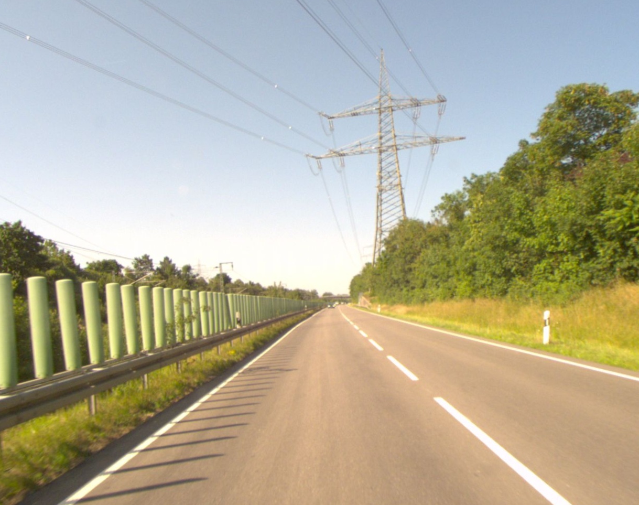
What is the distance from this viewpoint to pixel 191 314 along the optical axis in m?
11.9

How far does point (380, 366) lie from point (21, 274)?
186 ft

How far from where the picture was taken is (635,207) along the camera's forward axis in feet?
56.3

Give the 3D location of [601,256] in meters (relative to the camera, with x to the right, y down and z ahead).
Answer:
(10.88, 0.19, 18.26)

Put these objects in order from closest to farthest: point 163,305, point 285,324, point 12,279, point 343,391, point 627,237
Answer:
point 343,391 < point 163,305 < point 627,237 < point 285,324 < point 12,279

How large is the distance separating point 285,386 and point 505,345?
30.4ft

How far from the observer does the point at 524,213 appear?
23.1 m

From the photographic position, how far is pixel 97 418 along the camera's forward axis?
6.86 meters

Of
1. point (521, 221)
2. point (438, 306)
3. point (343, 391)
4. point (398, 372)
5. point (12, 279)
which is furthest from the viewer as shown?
point (12, 279)

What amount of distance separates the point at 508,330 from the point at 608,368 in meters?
10.9

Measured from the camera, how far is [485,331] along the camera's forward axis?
2078 centimetres

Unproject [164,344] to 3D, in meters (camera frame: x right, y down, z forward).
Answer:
(-3.13, 1.89, 9.58)

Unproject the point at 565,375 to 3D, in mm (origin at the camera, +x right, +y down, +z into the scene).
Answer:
(5087, 2536, 9497)

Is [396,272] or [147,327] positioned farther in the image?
[396,272]

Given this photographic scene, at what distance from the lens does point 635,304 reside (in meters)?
15.3

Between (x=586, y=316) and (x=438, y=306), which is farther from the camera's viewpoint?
(x=438, y=306)

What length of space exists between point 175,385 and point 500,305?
22536 mm

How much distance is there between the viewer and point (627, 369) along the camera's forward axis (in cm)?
984

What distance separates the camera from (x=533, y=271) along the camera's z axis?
24.2 m

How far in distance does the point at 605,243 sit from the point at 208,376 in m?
16.2

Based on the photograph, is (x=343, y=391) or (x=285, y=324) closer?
(x=343, y=391)

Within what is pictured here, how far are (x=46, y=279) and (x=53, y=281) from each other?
178 cm

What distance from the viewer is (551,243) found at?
21.6m
